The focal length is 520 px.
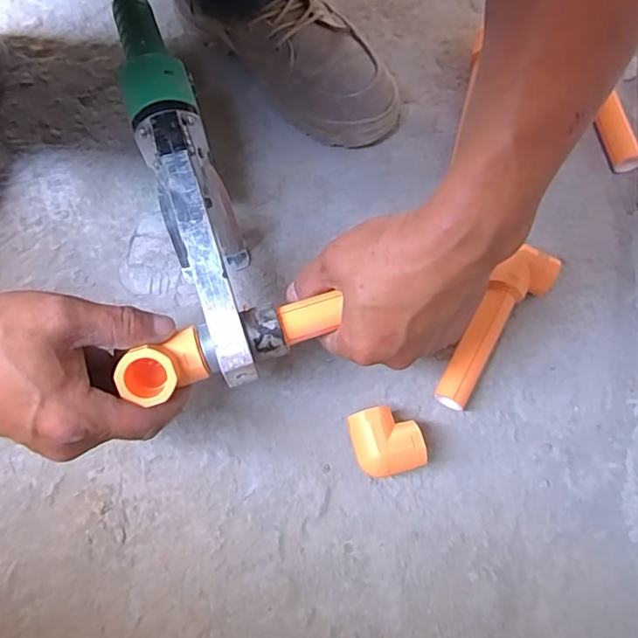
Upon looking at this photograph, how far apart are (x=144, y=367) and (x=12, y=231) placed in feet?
0.829

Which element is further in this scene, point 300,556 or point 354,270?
point 300,556

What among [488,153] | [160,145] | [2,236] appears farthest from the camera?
[2,236]

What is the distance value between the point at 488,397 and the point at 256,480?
0.647 feet

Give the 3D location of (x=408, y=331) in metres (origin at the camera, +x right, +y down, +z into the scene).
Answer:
(0.053, 0.007, 0.307)

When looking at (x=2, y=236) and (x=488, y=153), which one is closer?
(x=488, y=153)

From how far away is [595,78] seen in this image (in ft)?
0.846

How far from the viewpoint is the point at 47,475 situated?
405 mm

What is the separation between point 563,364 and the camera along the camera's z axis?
437 mm

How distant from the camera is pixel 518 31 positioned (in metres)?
0.263

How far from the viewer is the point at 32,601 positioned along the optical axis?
0.371 meters

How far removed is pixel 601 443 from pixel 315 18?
44.8 cm

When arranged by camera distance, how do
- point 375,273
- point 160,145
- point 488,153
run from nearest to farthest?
point 488,153, point 375,273, point 160,145

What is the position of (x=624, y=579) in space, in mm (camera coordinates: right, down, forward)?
(217, 185, 371)

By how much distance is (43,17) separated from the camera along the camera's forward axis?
22.87 inches

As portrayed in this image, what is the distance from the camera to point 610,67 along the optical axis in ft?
0.848

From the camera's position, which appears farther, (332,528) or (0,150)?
(0,150)

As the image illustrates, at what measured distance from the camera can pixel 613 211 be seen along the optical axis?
492 mm

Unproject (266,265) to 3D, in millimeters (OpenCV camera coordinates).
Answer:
(-47, -49, 472)

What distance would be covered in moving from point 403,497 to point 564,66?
0.301 metres

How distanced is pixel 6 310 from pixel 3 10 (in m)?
0.496

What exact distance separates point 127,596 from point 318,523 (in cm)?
14.5

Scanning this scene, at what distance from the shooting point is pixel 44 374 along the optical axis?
26.7 cm
